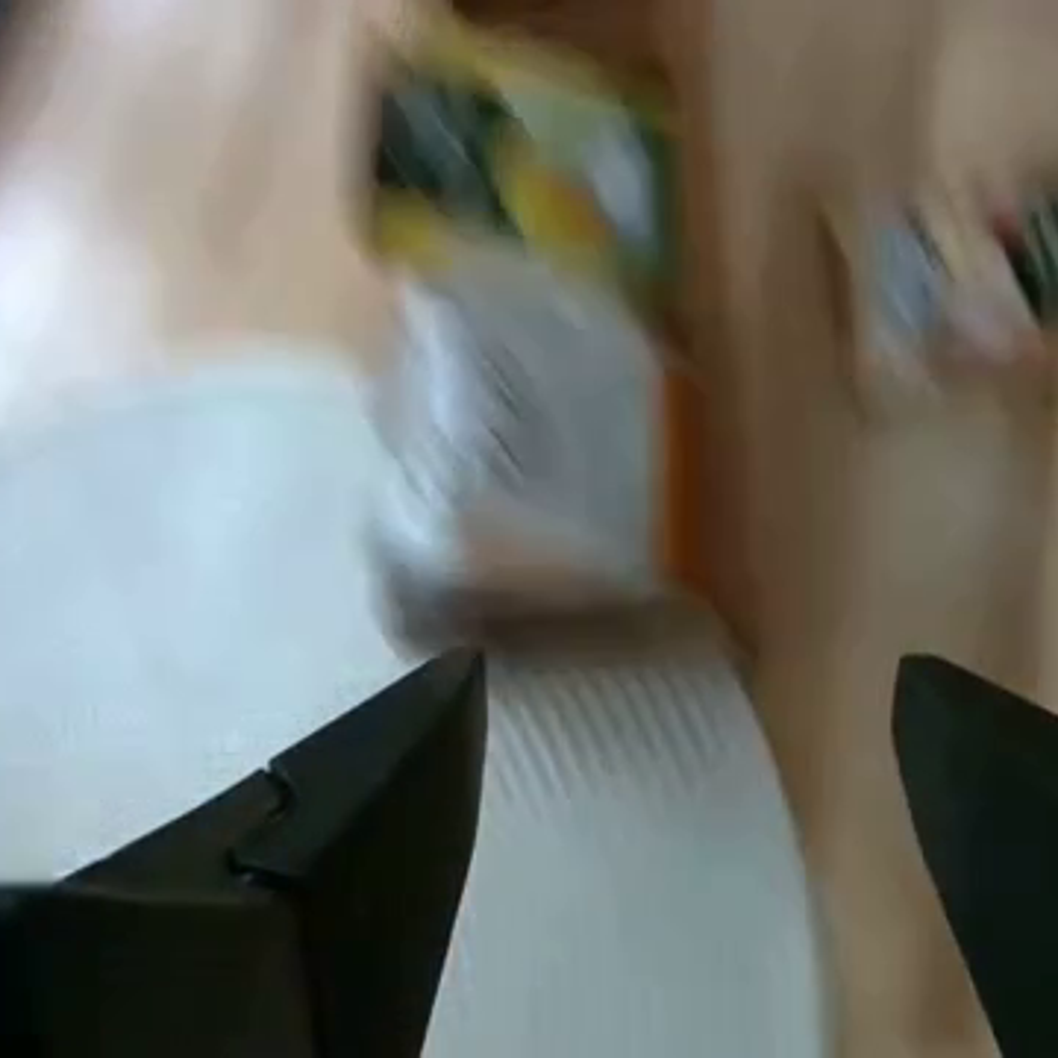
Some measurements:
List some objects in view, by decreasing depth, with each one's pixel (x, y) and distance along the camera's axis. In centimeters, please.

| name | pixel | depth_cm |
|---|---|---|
| small food packet | [483, 136] | 22.8 |
| small food packet | [539, 439] | 19.2 |

